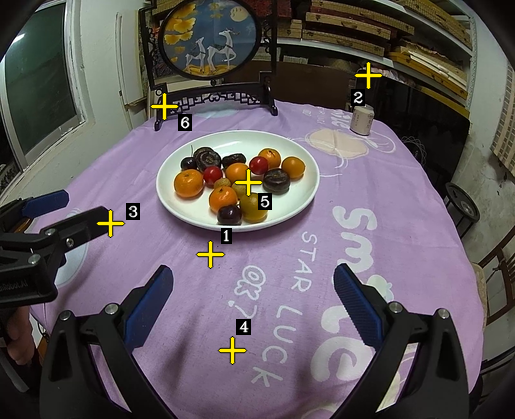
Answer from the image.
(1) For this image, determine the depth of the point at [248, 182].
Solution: approx. 31.2 cm
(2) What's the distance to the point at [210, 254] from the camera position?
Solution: approx. 22.8 cm
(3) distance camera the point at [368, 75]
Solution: approx. 80.3 cm
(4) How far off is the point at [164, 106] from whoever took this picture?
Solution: approx. 52.9 cm
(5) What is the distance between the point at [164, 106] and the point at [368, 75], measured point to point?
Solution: approx. 108.1 cm
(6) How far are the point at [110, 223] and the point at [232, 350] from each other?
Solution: approx. 15.0 cm
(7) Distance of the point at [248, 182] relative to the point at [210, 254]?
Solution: approx. 13.4 cm
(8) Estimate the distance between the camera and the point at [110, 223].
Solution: approx. 10.4 cm
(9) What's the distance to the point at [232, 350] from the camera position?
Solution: approx. 15.1 cm
